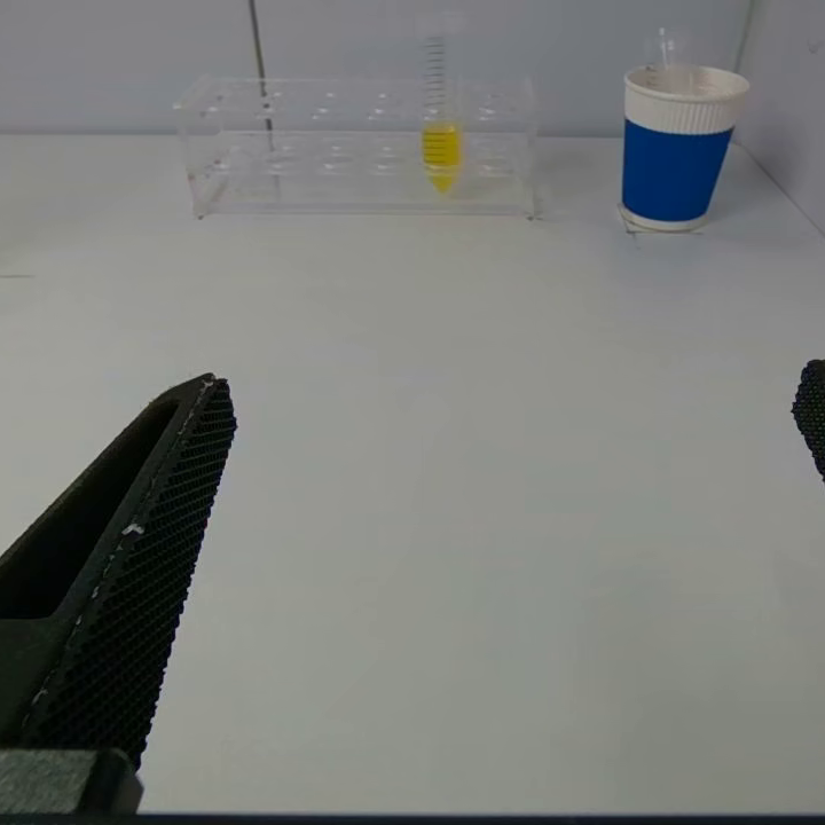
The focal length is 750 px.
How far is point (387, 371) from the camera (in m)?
0.373
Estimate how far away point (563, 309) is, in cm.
42.2
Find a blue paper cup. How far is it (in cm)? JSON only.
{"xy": [683, 99], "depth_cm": 44.1}
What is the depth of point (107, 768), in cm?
6.2
